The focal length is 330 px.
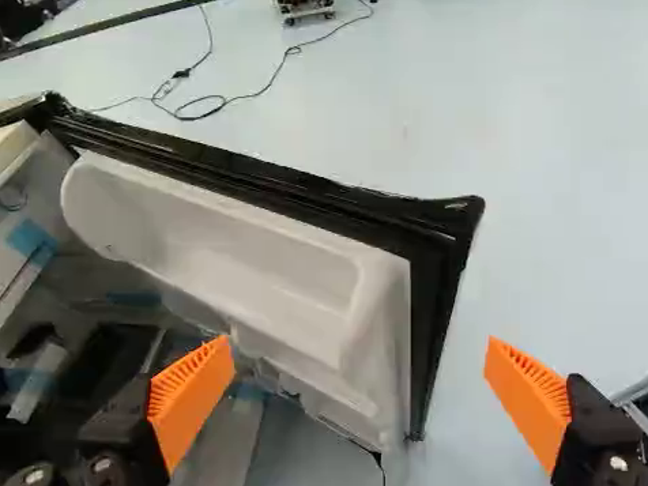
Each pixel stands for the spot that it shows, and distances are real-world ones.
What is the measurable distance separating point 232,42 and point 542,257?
117.45 inches

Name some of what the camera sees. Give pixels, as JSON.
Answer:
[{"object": "white door bin", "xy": [241, 252]}]

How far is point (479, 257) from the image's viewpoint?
43.31 inches

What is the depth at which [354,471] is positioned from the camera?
0.744m

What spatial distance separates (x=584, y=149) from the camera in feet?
4.482

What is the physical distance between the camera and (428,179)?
1.432 metres

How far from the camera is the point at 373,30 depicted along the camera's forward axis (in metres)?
2.641

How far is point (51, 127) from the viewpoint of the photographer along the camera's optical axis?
401 mm

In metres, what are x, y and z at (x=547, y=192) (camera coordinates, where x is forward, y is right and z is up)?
(1.246, 0.914, 0.208)

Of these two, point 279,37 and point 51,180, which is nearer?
point 51,180

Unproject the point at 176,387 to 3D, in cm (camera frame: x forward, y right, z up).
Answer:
(13.7, -6.1, -6.0)

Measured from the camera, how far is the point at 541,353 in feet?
2.792

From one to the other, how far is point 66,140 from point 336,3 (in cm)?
353.2

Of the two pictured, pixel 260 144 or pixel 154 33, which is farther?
pixel 154 33

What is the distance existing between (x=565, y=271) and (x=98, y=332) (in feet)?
4.364

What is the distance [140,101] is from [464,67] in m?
2.190

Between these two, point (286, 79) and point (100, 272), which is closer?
point (100, 272)

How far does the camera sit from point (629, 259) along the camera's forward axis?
98.1 cm
